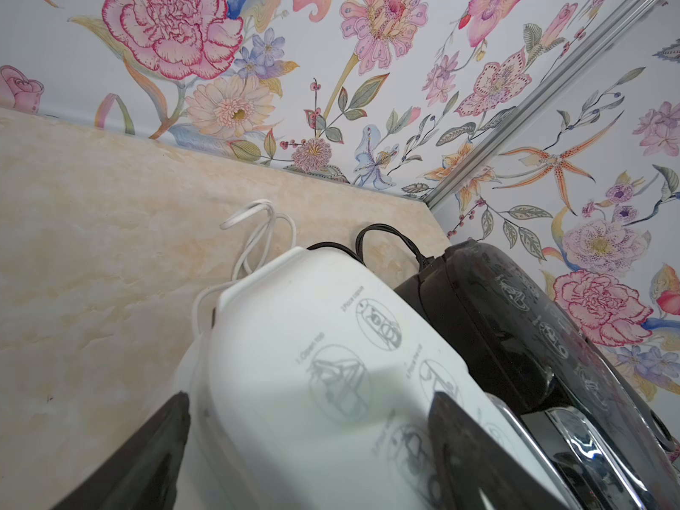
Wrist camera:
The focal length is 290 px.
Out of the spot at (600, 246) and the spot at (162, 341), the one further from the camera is the spot at (600, 246).
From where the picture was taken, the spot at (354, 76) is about 498 mm away.
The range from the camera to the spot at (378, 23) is 444 mm.
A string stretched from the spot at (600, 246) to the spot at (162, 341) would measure 822 mm.
